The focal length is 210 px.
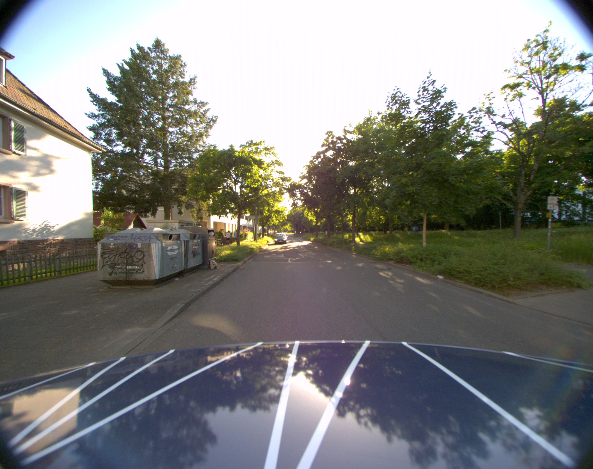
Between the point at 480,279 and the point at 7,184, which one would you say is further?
the point at 7,184

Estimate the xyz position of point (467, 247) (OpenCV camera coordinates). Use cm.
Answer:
(1111, 67, 1363)

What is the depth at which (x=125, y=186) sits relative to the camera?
19.3m

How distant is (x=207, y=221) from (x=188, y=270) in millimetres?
33574

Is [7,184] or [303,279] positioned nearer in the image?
[303,279]

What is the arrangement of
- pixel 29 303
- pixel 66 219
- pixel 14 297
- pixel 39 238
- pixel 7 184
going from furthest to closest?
pixel 66 219 > pixel 39 238 > pixel 7 184 > pixel 14 297 > pixel 29 303

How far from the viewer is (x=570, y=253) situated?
836 cm

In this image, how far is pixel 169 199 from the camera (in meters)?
22.8

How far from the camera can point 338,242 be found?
21891 millimetres

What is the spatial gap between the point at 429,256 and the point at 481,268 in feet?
7.82

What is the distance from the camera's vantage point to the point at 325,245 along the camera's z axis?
25.6 m

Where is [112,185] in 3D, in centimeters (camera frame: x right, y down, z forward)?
(-1734, -476, 1946)

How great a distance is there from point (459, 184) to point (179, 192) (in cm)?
2495

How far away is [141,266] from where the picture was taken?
5.31 meters

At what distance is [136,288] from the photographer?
211 inches

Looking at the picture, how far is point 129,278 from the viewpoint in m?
5.29

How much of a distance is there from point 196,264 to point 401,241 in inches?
728

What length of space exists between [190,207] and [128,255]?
2862cm

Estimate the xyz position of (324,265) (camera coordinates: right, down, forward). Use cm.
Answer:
(138, 151, 1079)

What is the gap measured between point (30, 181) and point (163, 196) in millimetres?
13734

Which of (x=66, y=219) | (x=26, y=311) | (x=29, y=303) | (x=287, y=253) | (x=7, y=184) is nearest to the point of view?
(x=26, y=311)

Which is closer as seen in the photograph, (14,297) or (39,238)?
(14,297)

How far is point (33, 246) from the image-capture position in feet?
30.6
